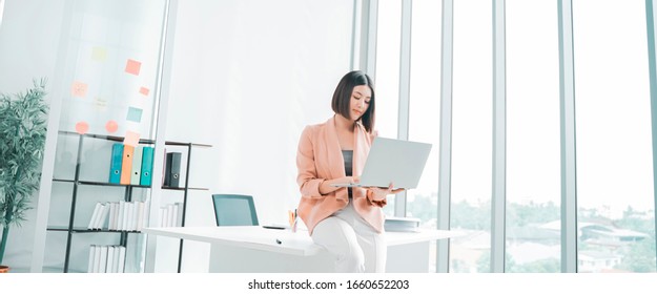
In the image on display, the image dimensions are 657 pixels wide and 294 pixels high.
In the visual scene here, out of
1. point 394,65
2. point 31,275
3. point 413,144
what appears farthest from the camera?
point 394,65

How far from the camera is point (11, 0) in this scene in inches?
137

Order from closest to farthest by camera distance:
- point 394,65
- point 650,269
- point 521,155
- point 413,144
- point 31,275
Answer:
point 31,275, point 413,144, point 650,269, point 521,155, point 394,65

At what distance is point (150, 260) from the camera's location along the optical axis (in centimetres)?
361

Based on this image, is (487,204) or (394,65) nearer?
(487,204)

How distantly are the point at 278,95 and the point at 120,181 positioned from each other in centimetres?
187

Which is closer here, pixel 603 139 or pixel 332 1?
pixel 603 139

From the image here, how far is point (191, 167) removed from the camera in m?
4.19

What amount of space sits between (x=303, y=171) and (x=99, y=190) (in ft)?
6.41

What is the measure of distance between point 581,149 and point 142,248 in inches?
129

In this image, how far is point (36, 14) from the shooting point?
11.6 ft

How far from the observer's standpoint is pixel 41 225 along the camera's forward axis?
10.1 ft

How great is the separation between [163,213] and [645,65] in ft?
11.7

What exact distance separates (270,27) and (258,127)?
1015 mm

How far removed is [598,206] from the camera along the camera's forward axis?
3.39 metres

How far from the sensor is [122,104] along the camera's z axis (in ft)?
11.6

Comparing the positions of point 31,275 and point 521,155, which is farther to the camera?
point 521,155

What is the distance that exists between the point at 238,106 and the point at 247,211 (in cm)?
142

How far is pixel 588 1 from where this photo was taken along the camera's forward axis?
11.8 feet

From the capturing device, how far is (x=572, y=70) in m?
3.54

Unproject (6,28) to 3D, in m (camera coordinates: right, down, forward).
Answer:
(-2.26, -0.83, 3.42)

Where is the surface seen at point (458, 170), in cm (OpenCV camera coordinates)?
(111, 20, 413)

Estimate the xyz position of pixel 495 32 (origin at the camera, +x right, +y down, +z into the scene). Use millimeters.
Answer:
(1354, -932, 3943)
